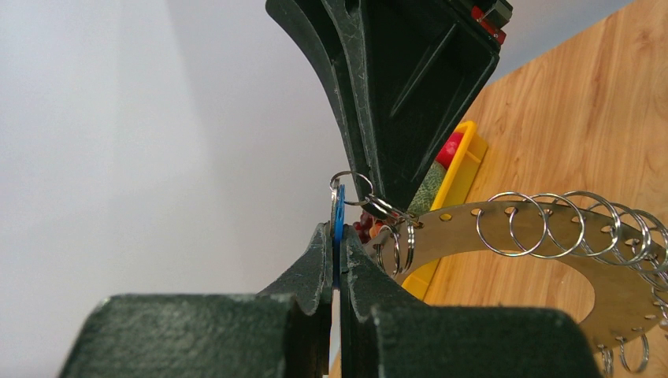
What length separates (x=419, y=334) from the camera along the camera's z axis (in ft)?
0.107

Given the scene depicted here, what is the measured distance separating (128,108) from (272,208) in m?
0.349

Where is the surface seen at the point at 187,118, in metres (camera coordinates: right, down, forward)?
(-0.321, -0.155, 0.711)

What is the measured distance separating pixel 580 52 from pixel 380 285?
681mm

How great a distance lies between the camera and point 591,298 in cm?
35.0

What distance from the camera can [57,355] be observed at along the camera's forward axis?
1.843 ft

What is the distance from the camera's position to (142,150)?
66.9 cm

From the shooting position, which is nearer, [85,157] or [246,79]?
[85,157]

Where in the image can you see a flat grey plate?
[473,236]

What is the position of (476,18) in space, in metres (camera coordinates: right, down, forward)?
(0.057, -0.073, 0.141)

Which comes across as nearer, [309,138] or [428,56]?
[428,56]

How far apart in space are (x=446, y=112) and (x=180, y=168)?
0.658 m

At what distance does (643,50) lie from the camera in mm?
465

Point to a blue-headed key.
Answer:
(338,208)

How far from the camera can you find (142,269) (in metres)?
0.632

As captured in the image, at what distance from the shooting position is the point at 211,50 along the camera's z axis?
75.4cm

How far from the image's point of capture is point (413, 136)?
0.138 m

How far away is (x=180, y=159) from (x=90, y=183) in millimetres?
161

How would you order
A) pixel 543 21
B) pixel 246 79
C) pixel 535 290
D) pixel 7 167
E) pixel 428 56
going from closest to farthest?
pixel 428 56 → pixel 535 290 → pixel 7 167 → pixel 543 21 → pixel 246 79
